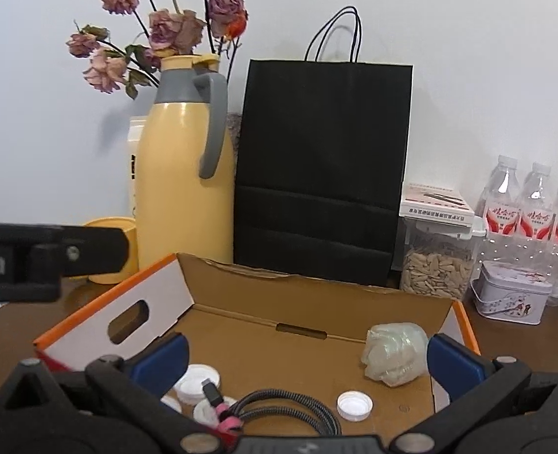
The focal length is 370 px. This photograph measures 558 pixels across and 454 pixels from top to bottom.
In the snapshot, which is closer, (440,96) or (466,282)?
(466,282)

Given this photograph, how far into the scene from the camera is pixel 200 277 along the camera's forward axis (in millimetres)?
432

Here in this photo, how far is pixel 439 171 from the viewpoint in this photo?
0.562 m

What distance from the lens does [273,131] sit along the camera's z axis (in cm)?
54.3

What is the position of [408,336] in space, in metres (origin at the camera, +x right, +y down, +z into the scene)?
(0.120, 0.101, 0.314)

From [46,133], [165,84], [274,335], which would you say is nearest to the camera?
[274,335]

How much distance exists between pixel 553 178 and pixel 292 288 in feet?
1.553

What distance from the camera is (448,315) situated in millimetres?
349

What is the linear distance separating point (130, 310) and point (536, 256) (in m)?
0.580

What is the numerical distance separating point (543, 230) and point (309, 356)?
0.419 metres

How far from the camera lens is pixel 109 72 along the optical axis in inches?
19.27

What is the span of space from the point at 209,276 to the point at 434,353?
339 mm

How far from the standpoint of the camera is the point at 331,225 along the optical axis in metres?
0.533

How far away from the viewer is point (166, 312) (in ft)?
1.287

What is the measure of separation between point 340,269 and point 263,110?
0.881 feet

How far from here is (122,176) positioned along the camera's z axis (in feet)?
2.660

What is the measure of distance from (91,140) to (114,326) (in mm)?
674

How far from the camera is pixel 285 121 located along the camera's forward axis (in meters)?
0.534

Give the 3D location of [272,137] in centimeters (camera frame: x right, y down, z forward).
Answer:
(-1.1, -13.5, 54.5)

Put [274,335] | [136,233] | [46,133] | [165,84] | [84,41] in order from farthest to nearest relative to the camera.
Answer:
[46,133] > [84,41] > [136,233] > [165,84] > [274,335]

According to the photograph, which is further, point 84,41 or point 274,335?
point 84,41

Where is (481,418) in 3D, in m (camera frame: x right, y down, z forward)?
(0.040, 0.038, 0.058)

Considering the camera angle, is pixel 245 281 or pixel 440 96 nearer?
pixel 245 281
